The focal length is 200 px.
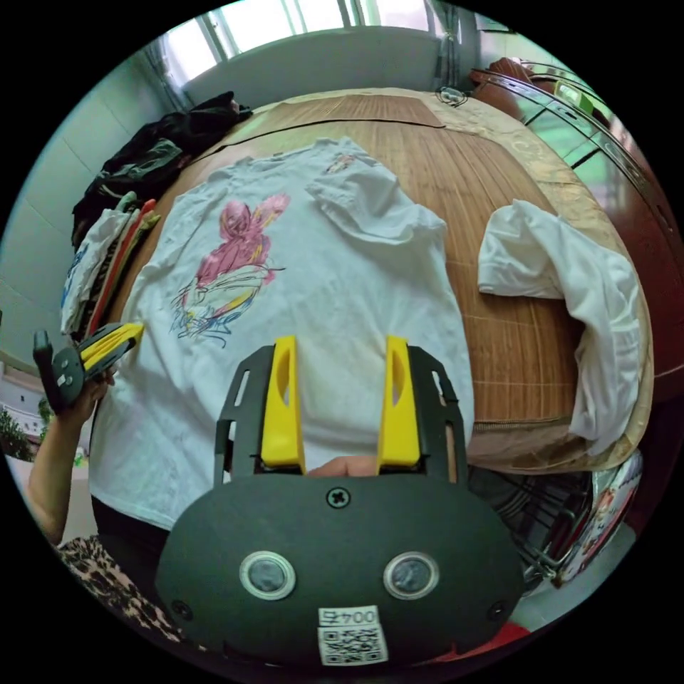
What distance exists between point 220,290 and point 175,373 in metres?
0.122

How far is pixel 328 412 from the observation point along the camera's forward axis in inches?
6.69

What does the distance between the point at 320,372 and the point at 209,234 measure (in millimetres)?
323

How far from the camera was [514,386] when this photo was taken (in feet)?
0.521

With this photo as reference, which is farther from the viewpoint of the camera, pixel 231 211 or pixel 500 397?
pixel 231 211

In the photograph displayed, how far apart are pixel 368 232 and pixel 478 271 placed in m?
0.138

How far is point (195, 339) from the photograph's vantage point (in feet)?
0.685

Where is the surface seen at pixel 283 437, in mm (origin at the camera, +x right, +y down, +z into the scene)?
(-21, 31, 66)

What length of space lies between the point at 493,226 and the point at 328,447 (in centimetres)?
34.1

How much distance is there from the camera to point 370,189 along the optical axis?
21.6cm

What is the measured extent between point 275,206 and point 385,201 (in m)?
0.171

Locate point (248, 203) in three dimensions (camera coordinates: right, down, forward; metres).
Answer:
(-0.166, -0.261, 0.275)

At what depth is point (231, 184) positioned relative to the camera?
1.018ft

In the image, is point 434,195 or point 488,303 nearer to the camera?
point 488,303

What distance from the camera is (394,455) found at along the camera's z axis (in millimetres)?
62

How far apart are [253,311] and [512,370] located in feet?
0.945

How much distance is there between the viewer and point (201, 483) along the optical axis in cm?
17.2

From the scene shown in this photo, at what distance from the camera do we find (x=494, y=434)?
0.508 feet

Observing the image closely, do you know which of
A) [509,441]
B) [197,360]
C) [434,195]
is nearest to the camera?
[509,441]

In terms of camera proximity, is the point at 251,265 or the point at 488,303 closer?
the point at 488,303

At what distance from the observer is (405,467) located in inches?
2.37

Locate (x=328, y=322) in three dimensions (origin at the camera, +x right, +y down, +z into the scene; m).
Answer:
(-0.013, -0.027, 0.191)

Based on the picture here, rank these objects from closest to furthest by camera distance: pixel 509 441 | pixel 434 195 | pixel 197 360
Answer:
pixel 509 441
pixel 197 360
pixel 434 195
